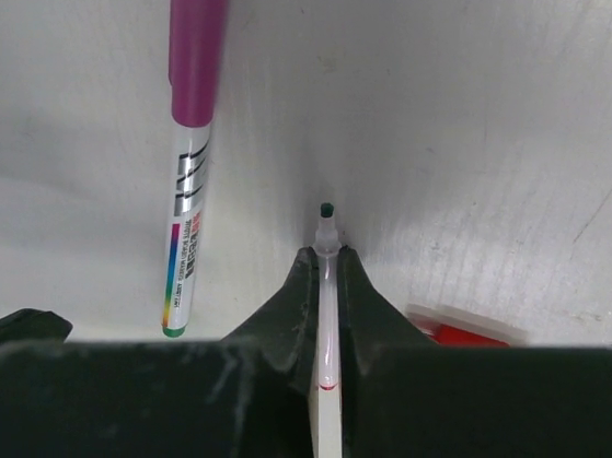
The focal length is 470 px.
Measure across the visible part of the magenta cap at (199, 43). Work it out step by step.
Real size ≈ 1.3 cm
Edge pixels: (169, 42), (221, 45)
Apparent size = √((221 − 169)² + (45 − 42)²) = 52 px
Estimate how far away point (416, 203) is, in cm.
13.2
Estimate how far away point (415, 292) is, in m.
0.152
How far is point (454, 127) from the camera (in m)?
0.116
